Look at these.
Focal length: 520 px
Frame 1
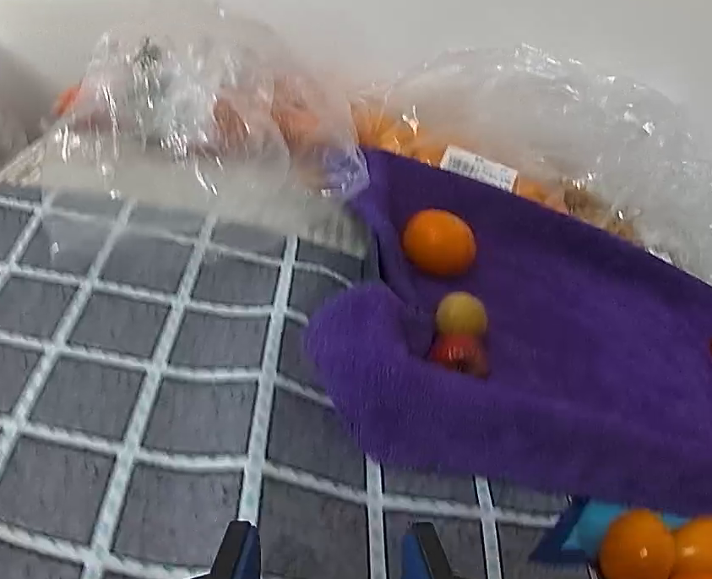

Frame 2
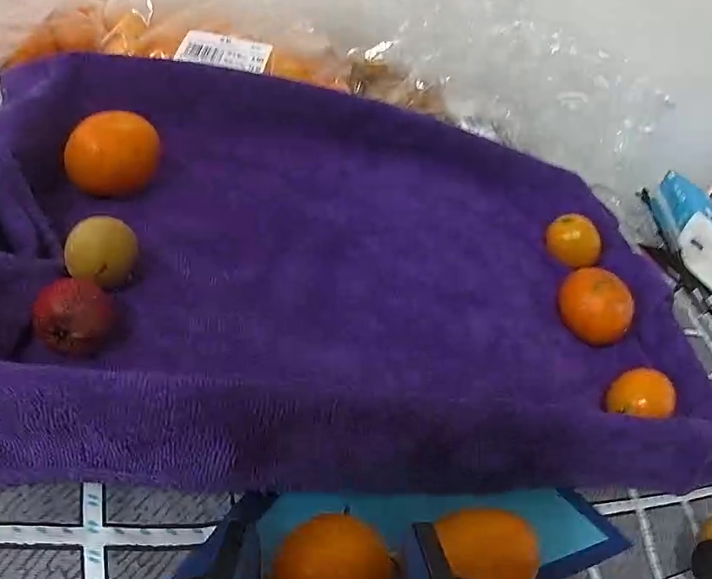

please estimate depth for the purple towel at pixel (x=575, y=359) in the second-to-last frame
25.9 centimeters
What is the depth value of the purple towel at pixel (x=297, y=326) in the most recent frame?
18.0 centimeters
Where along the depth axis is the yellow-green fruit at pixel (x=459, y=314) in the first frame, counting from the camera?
22.5 centimeters
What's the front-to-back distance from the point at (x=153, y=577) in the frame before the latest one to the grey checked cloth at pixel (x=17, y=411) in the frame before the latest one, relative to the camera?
2.9 centimeters
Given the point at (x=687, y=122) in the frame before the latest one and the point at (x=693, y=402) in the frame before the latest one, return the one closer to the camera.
the point at (x=693, y=402) in the frame before the latest one
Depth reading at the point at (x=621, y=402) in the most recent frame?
20.3 centimeters
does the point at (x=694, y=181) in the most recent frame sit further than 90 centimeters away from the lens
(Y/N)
N
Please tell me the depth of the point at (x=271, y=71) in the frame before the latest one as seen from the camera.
33.4 centimeters
